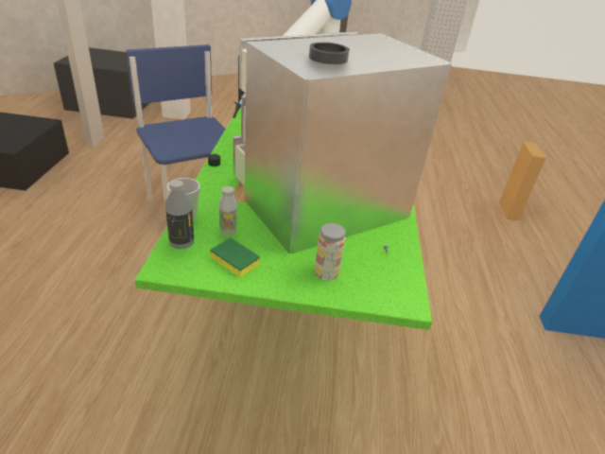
### What is the direct line distance between the bottle @ (228, 212) and the jar @ (329, 252)?
Measured point to point, the bottle @ (228, 212) and the jar @ (329, 252) are 0.30 m apart.

### how far the spot at (378, 39) from the spot at (181, 203)
The real-world distance between the spot at (378, 39) and the spot at (181, 203) is approximately 0.70 m.

### Which one's nearer, the sponge @ (234, 257) or the spot at (421, 399)?
Weighing the sponge @ (234, 257) against the spot at (421, 399) for camera distance, the nearer is the sponge @ (234, 257).

### What's the z-distance of the spot at (189, 180) from the camera?
Along the camera's viewing axis, the spot at (189, 180) is 1.28 m out.

### Range to the bottle @ (228, 212)?
Measured from the camera, the bottle @ (228, 212) is 1.20 m away.

